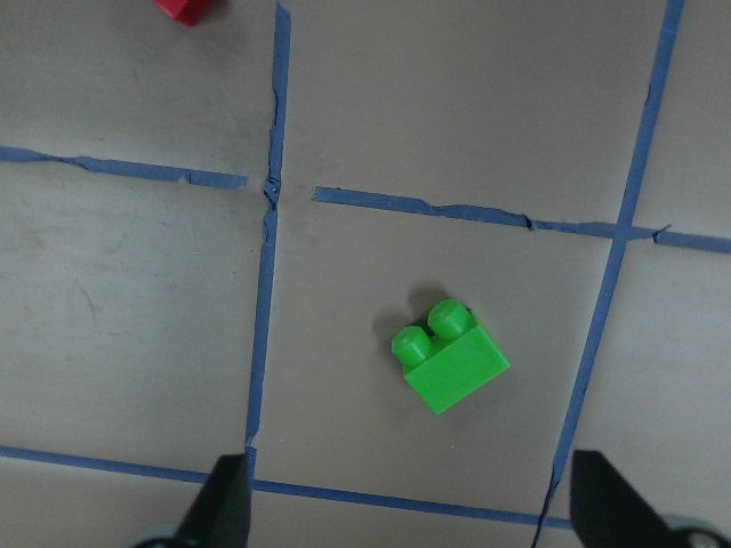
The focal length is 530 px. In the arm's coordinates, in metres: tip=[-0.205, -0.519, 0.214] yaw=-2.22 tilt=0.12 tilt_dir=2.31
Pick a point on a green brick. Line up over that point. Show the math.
Green brick: at (449, 359)
Where the gripper would land: (393, 289)
Gap right in the image ≈ 0.036 m
Gap up in the image ≈ -0.041 m
Image right, in the arm's axes = (cos(yaw), sin(yaw)) = (cos(-2.22), sin(-2.22)) = (-0.605, -0.797)
Image up, in the arm's axes = (-sin(yaw), cos(yaw)) = (0.797, -0.605)
Move = gap right × image right + gap up × image up = 0.036 × (-0.605, -0.797) + (-0.041) × (0.797, -0.605) = (-0.054, -0.004) m
Target = tip + move = (-0.205, -0.519) + (-0.054, -0.004) = (-0.259, -0.523) m
Length of the move = √((-0.054)² + (-0.004)²) = 0.054 m
Lined up to begin with (within 0.02 m)? 0.054 ≥ 0.02, so no
